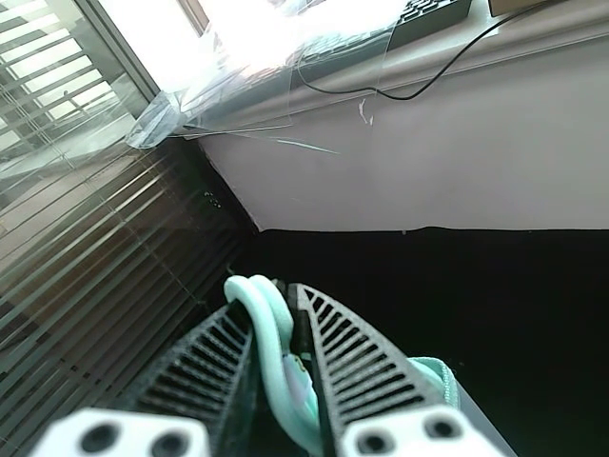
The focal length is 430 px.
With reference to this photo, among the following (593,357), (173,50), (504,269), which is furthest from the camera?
(173,50)

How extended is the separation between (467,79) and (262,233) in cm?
54.6

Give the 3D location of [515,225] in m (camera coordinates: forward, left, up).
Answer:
(0.551, -0.256, 0.005)

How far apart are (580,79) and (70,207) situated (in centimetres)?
67.4

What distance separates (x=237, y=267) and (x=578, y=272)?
0.569 metres

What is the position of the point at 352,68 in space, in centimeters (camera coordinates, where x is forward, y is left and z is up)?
(47.9, -4.2, 17.9)

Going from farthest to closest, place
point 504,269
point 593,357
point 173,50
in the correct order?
point 173,50, point 504,269, point 593,357

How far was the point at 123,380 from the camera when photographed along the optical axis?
69.8 centimetres

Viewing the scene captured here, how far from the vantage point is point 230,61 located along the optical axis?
0.644m

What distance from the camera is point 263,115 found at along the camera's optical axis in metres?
0.557

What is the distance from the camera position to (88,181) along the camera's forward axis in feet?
2.217

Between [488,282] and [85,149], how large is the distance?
61.8 cm

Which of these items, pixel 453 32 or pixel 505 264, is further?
pixel 505 264

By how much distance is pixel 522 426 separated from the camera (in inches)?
15.28

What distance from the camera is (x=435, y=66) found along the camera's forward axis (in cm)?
41.7

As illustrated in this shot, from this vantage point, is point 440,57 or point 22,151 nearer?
point 440,57

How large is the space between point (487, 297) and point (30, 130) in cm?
65.8

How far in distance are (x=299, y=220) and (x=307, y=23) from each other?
33.2 cm

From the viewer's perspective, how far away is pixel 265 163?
706 mm

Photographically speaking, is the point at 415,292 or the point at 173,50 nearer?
the point at 415,292

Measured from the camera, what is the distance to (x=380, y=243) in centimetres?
67.6

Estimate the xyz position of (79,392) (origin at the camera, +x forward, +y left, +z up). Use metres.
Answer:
(0.650, 0.356, -0.247)

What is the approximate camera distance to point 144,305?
2.402ft
